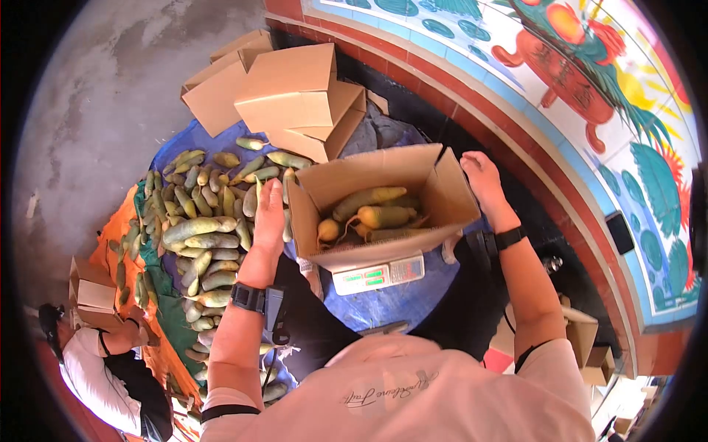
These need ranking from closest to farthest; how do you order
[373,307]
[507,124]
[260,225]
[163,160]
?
[260,225] → [507,124] → [373,307] → [163,160]

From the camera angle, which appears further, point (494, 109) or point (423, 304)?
point (423, 304)

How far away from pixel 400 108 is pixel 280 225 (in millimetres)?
790

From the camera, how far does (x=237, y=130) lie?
1006 mm

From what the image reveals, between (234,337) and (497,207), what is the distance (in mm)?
442

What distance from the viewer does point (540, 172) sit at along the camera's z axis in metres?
0.505

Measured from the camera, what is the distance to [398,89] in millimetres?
783

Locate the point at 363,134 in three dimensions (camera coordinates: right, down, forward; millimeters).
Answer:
(15, -401, 1006)

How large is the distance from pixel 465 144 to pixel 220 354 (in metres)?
0.864

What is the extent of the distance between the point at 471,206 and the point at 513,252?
169mm

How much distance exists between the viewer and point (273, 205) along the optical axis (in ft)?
1.114

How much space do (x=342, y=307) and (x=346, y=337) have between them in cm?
32.7

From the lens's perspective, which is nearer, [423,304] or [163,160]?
[423,304]

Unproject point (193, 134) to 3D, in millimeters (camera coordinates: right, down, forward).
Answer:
(-989, -508, 1009)

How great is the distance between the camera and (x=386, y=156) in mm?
475

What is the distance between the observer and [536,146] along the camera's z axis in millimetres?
478

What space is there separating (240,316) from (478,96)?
76.6 centimetres

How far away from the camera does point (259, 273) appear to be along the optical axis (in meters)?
0.303

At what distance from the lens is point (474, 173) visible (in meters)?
0.348

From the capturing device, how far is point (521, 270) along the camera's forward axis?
0.271m

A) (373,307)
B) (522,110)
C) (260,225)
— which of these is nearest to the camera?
(260,225)

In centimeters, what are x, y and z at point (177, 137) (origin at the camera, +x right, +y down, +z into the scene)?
(-115.3, -52.7, 101.9)
